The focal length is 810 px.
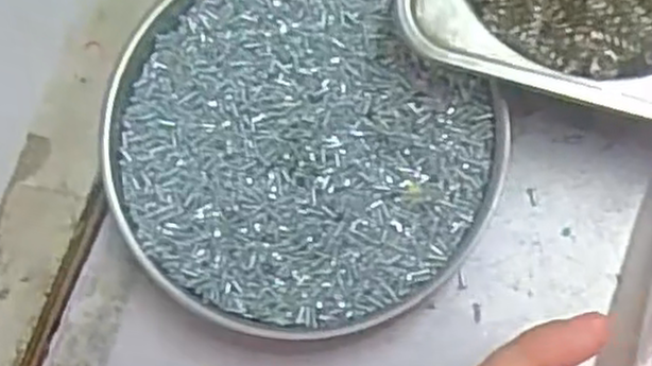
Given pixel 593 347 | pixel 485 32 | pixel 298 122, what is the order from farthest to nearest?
pixel 298 122 > pixel 485 32 > pixel 593 347

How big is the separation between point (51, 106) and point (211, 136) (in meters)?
0.06

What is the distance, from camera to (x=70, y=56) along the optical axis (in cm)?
30.6

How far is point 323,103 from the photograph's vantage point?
0.949 feet

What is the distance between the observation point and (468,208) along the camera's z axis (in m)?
0.28

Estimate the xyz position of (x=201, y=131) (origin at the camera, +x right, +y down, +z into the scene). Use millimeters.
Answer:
(-44, -18, 292)

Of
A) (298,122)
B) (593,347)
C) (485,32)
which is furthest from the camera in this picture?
(298,122)

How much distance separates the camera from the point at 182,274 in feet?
0.90

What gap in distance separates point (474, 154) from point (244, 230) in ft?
0.27

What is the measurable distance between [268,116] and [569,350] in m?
0.14

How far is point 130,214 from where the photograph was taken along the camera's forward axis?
0.28 metres

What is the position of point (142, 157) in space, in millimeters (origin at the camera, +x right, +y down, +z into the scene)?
(-64, -9, 287)

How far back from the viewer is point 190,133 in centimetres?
29.2

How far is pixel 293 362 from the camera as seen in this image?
288 mm

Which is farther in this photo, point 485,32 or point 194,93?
point 194,93

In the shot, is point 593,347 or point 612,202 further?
point 612,202

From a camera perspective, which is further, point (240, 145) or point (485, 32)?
point (240, 145)

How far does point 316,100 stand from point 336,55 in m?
0.02

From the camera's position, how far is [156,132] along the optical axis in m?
0.29

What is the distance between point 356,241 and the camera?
0.28 meters

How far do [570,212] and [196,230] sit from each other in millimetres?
131

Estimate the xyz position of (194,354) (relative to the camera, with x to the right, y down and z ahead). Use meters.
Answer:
(-0.047, 0.062, 0.291)

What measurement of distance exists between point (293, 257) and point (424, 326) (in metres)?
0.05
